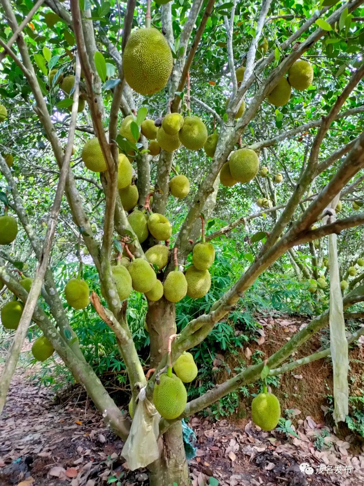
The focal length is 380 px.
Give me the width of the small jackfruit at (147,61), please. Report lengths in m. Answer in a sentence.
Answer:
For the small jackfruit at (147,61), the width is 0.18 meters.
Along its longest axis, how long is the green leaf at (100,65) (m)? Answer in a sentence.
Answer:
In real life, the green leaf at (100,65) is about 0.11 meters long.
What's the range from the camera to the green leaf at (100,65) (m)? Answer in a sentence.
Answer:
In camera coordinates, the green leaf at (100,65) has a depth of 1.32 meters.
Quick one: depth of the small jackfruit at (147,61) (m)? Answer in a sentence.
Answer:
The distance between the camera and the small jackfruit at (147,61) comes out to 1.36 meters.
